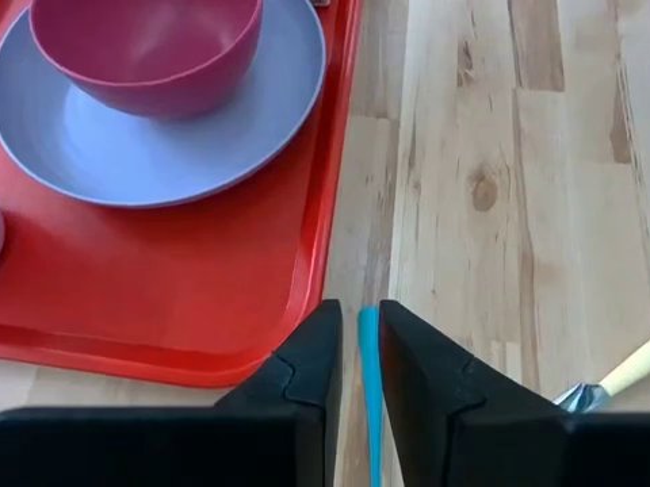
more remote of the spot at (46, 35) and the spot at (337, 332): the spot at (46, 35)
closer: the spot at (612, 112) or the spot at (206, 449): the spot at (206, 449)
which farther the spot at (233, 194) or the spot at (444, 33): the spot at (444, 33)
